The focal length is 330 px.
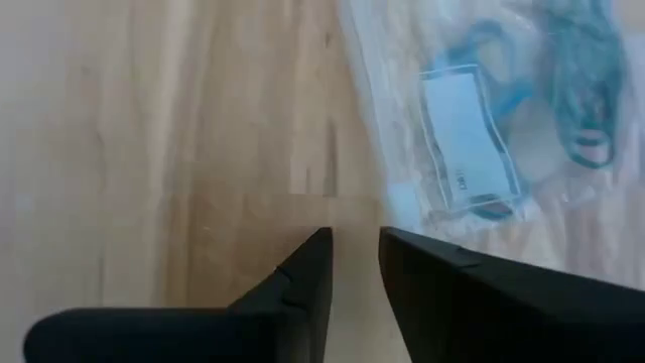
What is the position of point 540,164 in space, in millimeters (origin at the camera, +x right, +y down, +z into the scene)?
(99, -9, 148)

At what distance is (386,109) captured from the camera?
4.98 inches

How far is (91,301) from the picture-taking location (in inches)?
3.57

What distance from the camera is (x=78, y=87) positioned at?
9.4 centimetres

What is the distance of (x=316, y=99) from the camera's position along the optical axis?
11.8 cm

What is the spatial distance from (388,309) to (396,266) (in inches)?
1.53

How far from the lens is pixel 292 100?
11.5 cm

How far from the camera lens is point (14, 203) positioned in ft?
0.286

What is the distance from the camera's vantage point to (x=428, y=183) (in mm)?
129

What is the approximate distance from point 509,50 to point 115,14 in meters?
0.156

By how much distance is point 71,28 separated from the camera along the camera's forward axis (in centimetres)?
9.5

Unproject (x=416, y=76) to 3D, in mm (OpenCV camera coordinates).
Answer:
(38, -43, 132)

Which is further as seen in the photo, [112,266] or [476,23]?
[476,23]

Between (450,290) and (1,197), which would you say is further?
(1,197)

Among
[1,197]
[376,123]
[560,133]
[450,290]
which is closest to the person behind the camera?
[450,290]

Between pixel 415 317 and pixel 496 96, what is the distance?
0.110 meters

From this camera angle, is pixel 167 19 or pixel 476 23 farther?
pixel 476 23

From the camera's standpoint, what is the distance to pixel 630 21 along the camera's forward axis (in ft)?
0.578

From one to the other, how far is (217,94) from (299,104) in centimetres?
2.8

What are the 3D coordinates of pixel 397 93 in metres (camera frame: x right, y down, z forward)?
(0.029, -0.036, 0.129)

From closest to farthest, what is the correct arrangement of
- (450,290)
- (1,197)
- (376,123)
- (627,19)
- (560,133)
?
1. (450,290)
2. (1,197)
3. (376,123)
4. (560,133)
5. (627,19)

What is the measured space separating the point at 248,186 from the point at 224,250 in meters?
0.022

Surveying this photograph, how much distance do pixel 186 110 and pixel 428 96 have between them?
92 mm
